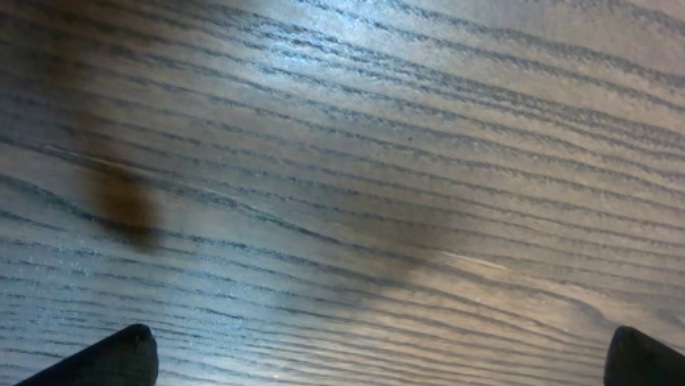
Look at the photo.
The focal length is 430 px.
> How far off is the spot at <158, 320> from whoever took this picture? No need to be exact.
~0.13 m
> Distance from the spot at <505, 145> to the spot at <158, 320>? No need to be exact.
~0.12 m
> Report the depth value at the spot at <406, 357>. No need to be exact.
~0.16 m
> The spot at <154, 331>: more than 0.2 m from the lens or not? Return a boolean.
False
> which one is more distant the spot at <393, 283> or the spot at <534, 1>
The spot at <393, 283>
> Given 0.057 m, is the spot at <601, 141> nearer the camera than that? Return a boolean.
False
